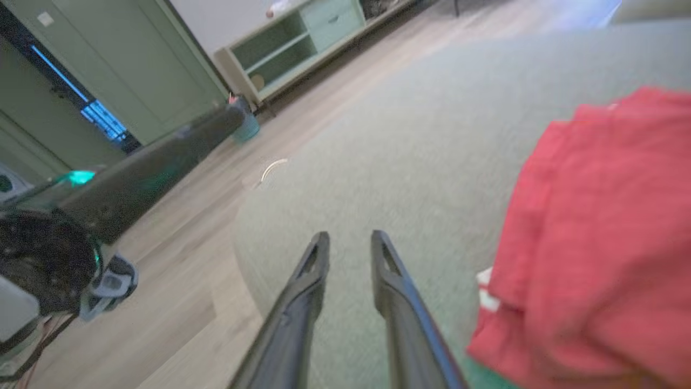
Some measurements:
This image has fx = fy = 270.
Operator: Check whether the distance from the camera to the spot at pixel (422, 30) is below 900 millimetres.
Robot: No
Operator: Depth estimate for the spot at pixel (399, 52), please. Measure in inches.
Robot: About 63.0 inches
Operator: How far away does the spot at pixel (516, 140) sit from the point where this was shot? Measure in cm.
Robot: About 19.1 centimetres
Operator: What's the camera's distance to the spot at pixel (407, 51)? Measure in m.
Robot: About 1.561 metres
